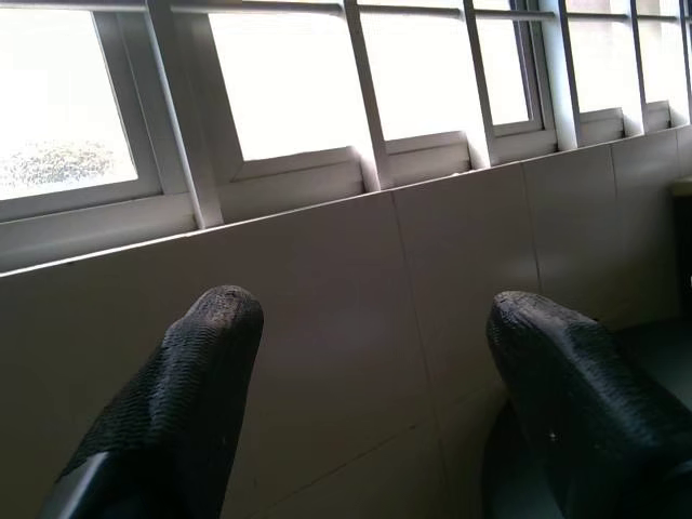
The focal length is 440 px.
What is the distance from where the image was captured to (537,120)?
646 millimetres

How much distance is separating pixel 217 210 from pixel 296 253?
0.083 m

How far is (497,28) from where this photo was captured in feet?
2.017

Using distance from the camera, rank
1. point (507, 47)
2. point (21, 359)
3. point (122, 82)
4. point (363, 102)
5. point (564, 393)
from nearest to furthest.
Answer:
point (564, 393), point (21, 359), point (122, 82), point (363, 102), point (507, 47)

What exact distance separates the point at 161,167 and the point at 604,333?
38.9 cm

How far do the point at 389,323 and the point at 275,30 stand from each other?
31.5 cm

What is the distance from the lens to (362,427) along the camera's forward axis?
0.399 meters

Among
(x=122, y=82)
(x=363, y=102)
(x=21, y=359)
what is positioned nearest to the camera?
(x=21, y=359)

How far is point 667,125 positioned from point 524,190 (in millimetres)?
527

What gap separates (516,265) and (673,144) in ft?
1.313

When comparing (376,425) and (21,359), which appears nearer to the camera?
(21,359)

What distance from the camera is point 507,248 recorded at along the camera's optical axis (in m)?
0.490

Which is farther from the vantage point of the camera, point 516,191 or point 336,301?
point 516,191

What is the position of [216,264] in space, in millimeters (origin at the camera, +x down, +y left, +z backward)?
(4, 97, -327)

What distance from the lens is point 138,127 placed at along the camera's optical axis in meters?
0.382

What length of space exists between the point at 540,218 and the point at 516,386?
47.4 centimetres

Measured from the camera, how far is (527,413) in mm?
85

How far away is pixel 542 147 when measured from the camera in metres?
0.641

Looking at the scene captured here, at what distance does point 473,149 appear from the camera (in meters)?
0.564

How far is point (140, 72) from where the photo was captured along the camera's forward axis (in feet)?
1.242

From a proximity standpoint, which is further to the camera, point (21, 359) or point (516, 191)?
point (516, 191)

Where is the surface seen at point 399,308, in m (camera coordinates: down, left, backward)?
(0.046, -0.048, -0.416)

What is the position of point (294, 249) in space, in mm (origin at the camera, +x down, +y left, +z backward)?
(-8, 43, -359)
